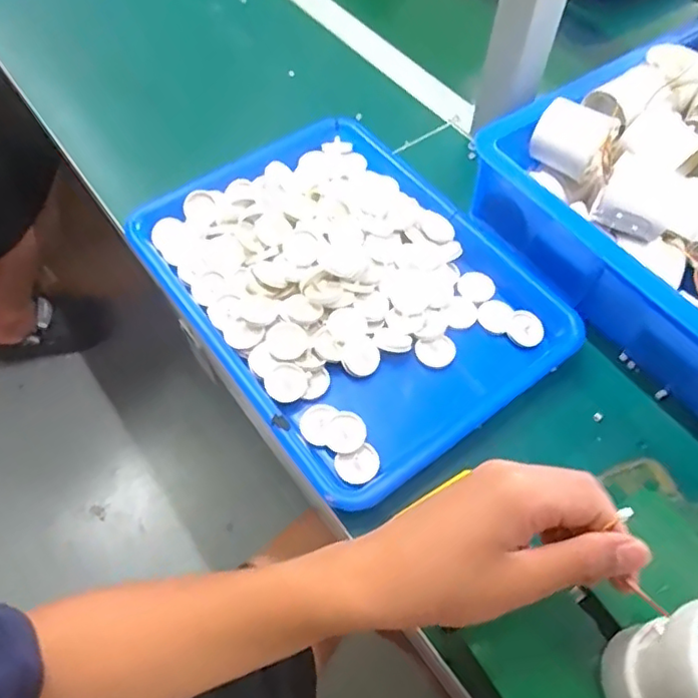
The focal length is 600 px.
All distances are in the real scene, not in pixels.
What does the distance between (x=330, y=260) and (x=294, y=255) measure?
31 mm

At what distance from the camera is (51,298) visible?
1.29 m

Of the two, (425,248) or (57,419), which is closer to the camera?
(425,248)

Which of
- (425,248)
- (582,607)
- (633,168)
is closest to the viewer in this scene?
(582,607)

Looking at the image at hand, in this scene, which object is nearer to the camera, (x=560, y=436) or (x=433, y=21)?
(x=560, y=436)

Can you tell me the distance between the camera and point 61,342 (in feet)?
4.34

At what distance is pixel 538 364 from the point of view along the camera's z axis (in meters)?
0.47

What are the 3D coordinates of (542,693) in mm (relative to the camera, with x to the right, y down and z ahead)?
(106, 190, 332)

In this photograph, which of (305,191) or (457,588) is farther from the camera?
(305,191)

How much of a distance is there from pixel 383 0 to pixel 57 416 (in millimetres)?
1789

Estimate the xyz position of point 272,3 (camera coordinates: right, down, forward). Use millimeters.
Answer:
(-96, -432, 754)

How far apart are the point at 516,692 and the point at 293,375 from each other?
255mm

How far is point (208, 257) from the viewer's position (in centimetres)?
51.9

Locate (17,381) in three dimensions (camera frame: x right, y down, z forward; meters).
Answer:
(-0.737, 0.072, 1.342)

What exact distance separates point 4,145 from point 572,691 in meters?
1.17

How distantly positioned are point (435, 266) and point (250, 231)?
16.4 cm

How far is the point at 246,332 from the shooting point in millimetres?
478

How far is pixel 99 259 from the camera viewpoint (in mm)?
1249

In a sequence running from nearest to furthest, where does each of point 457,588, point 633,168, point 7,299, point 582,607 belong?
point 457,588
point 582,607
point 633,168
point 7,299

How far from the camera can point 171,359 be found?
1392mm

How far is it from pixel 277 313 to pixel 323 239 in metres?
0.08

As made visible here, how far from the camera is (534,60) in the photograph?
0.54m

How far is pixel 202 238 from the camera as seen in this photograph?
533 millimetres
